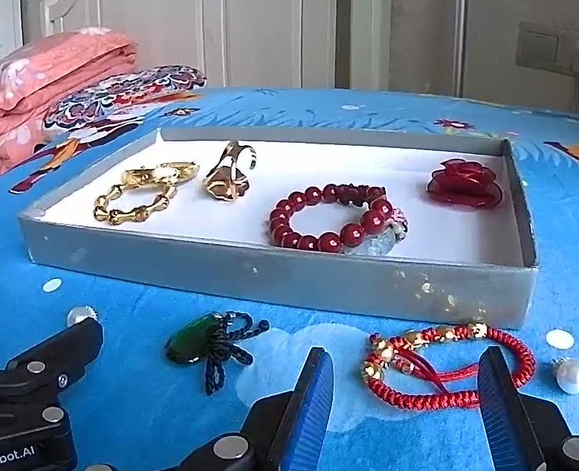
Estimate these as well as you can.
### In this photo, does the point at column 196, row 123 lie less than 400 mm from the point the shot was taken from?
No.

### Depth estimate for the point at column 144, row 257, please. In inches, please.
8.9

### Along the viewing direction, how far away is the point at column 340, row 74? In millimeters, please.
967

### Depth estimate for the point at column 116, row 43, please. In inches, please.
48.9

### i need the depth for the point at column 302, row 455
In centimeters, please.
8.4

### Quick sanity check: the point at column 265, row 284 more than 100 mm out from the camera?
Yes.

